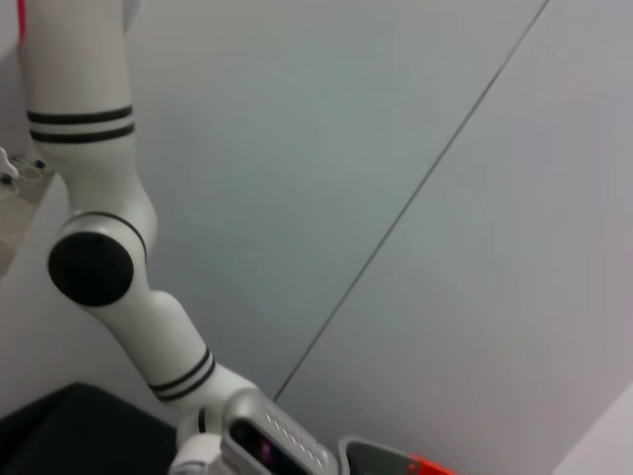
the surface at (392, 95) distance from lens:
0.723 m
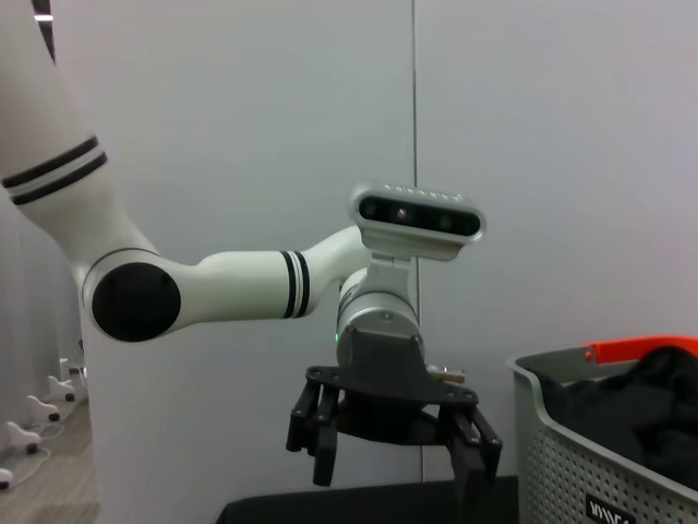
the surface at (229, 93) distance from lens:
0.751 m
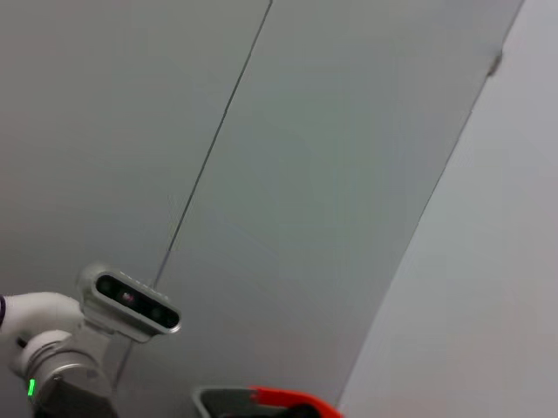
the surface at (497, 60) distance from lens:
0.927 m
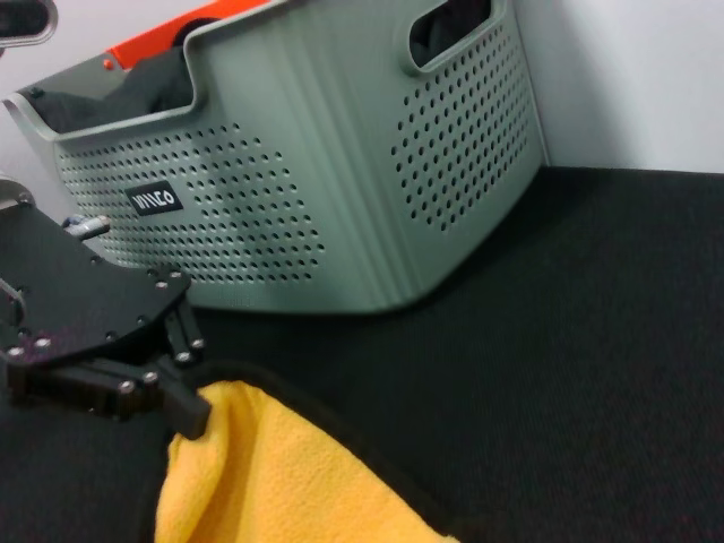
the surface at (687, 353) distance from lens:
0.312 m
